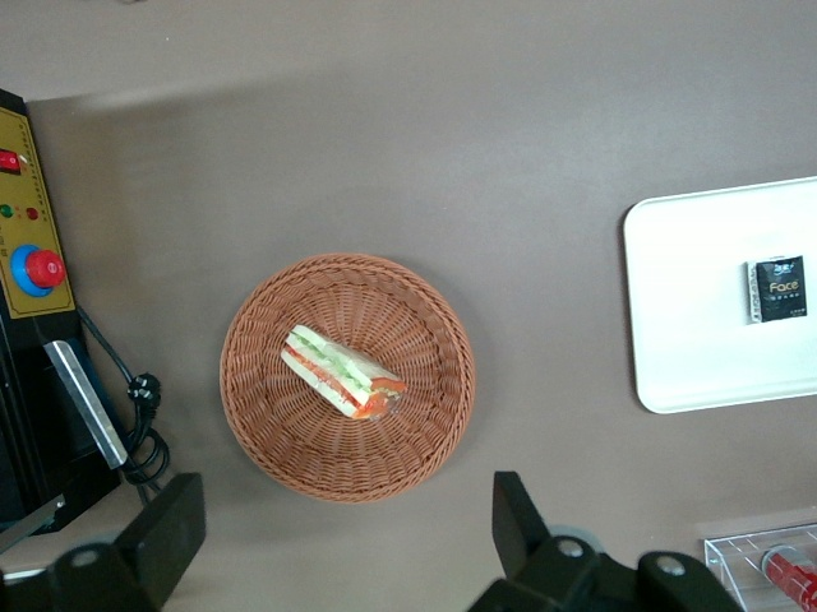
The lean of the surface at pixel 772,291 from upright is 82°.
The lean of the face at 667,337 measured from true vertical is 89°.
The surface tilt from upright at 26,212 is 2°.
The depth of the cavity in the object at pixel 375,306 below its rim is 53 mm.
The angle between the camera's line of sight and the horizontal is 84°.
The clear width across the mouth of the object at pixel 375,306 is 265 mm.
